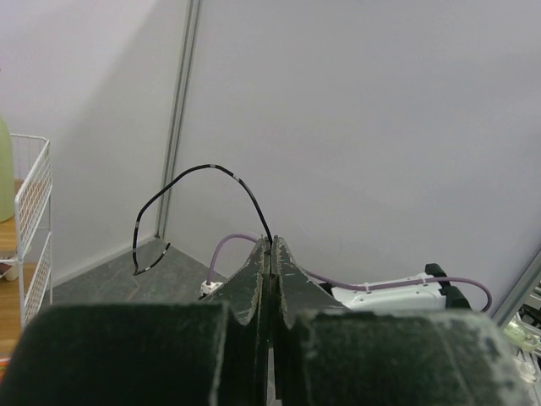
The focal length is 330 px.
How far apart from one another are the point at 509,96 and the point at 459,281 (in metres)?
0.394

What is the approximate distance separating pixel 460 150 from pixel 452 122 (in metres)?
0.065

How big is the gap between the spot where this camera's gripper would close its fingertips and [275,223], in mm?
832

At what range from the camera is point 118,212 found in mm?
986

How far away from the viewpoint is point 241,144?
96.1cm

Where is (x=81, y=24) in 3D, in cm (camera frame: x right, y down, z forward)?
(-40.2, -37.2, 67.9)

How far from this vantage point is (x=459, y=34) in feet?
2.188

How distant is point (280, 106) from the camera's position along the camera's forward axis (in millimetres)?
877

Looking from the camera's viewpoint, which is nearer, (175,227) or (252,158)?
(252,158)

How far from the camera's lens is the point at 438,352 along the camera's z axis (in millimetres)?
31

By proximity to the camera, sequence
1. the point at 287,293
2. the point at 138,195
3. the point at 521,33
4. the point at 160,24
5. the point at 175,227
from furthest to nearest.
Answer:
1. the point at 175,227
2. the point at 138,195
3. the point at 160,24
4. the point at 521,33
5. the point at 287,293

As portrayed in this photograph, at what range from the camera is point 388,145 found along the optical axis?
2.563 feet

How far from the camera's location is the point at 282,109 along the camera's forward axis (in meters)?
0.877

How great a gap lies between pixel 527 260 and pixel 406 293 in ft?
1.269

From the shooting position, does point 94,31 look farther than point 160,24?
No

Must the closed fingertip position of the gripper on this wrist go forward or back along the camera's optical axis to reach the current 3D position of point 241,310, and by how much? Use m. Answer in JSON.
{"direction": "back", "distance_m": 0.076}

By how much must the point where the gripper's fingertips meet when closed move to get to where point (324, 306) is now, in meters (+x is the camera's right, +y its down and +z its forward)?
(0.007, -0.009, -0.115)

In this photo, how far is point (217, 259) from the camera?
43.64 inches

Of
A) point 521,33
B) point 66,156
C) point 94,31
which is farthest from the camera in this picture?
point 66,156

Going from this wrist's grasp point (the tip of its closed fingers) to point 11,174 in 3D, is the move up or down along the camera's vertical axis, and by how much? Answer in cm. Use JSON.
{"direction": "up", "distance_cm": 5.5}

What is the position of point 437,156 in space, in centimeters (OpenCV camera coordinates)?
(36.3, -10.5, 74.0)

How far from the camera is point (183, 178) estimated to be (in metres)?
1.090

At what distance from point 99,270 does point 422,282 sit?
2.777ft

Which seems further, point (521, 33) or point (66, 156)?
point (66, 156)

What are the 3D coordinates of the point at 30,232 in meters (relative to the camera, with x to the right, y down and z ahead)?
(-0.309, 0.036, 0.412)

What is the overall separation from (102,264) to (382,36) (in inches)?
37.50

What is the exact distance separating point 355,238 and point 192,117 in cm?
60.3
